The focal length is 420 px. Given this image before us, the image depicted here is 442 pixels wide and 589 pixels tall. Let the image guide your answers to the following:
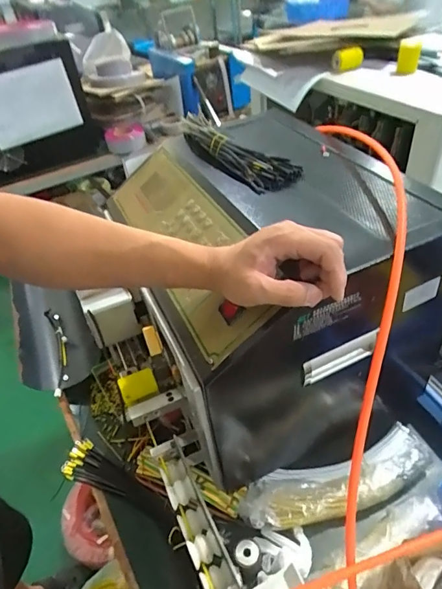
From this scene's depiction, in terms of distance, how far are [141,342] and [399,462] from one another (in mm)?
437

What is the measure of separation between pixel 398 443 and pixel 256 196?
0.423m

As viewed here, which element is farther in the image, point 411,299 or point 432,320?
point 432,320

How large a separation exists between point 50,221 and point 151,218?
0.225 metres

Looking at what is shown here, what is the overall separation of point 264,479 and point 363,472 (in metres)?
0.140

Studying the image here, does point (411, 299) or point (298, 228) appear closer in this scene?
point (298, 228)

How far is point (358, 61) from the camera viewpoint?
0.829m

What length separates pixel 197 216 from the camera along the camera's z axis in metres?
0.567

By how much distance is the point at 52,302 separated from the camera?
0.928m

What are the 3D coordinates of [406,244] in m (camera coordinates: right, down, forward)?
(0.189, -0.051, 0.429)

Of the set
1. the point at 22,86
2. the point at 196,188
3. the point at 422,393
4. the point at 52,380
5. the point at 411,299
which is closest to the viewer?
the point at 411,299

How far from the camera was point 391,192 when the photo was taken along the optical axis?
1.700 ft

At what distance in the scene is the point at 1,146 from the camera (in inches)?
58.05

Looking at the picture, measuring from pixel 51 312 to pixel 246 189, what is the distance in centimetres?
56.4

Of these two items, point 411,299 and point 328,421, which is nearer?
point 411,299

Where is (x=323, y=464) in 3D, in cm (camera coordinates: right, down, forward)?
(14.9, 24.9, 61.7)

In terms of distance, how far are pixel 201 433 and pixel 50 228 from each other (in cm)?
28.7

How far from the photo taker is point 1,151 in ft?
4.847

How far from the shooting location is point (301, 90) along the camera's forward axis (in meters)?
0.849

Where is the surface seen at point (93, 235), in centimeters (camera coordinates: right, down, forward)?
(-12.8, -6.0, 42.4)

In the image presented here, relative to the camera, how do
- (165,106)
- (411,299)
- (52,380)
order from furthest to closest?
(165,106), (52,380), (411,299)

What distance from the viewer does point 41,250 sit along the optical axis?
0.427m

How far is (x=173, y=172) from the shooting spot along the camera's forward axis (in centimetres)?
66.9
